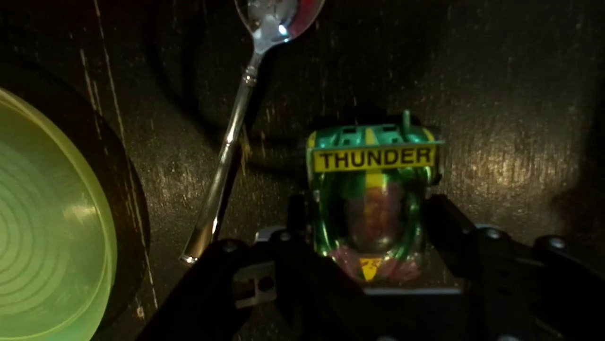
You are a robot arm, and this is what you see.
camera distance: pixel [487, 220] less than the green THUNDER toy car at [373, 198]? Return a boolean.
false
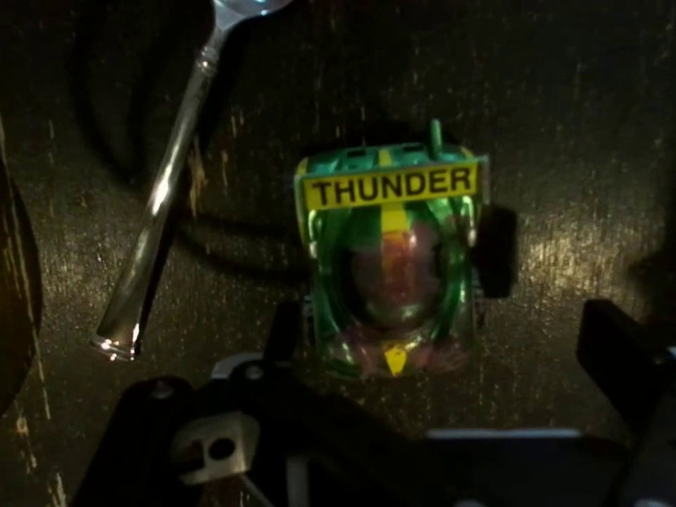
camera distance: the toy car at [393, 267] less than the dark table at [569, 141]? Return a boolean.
true
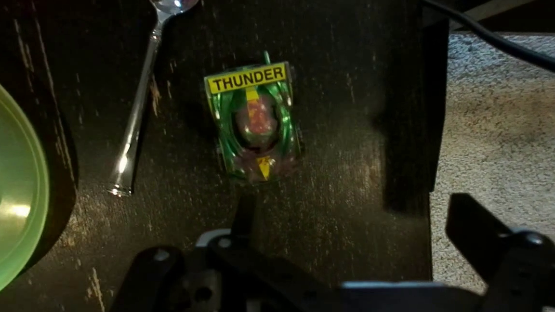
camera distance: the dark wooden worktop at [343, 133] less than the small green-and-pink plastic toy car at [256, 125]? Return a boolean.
false
